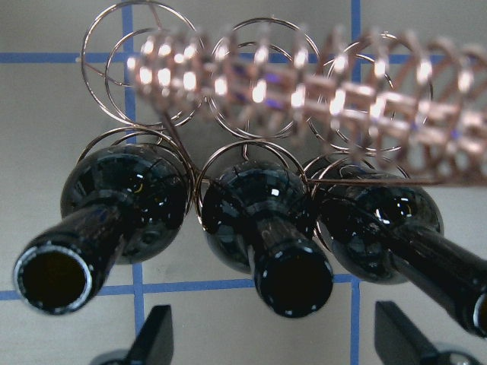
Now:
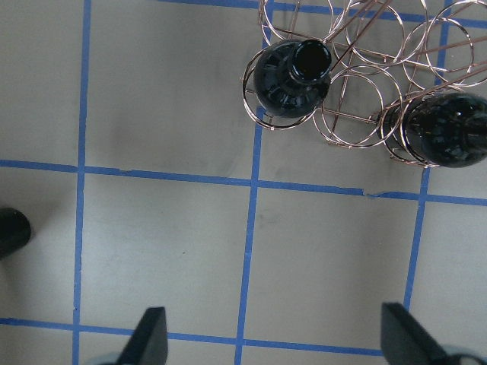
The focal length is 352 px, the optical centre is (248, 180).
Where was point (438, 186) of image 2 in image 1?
hidden
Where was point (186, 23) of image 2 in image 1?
[16, 87]
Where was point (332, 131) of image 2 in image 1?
hidden
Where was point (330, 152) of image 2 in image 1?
hidden
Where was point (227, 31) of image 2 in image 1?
[76, 93]
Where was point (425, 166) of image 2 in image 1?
hidden
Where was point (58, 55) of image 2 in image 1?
out of view
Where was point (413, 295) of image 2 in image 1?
out of view
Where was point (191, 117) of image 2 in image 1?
[38, 212]
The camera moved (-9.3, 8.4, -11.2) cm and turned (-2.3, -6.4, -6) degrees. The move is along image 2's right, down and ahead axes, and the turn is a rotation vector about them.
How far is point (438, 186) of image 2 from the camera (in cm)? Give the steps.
Same point in image 1: hidden, so can't triangulate
Depth by eye ≈ 49.4 cm
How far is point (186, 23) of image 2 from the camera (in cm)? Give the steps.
Same point in image 1: (16, 87)
Lens distortion: small
With the camera's turn undone = (16, 87) rotated by (2.3, 6.4, 6) degrees = (77, 57)
Disparity in x = 77 - 186 = -109 px
Pixels from centre = 77 - 248 = -171 px
Depth = (focal length × move right - pixels from centre × move ahead) / disparity = (352 × (-9.3) - (-171) × (-11.2)) / (-109) = (-3273.6 - 1915.2) / (-109) = -5188.8 / (-109) = 47.6 cm
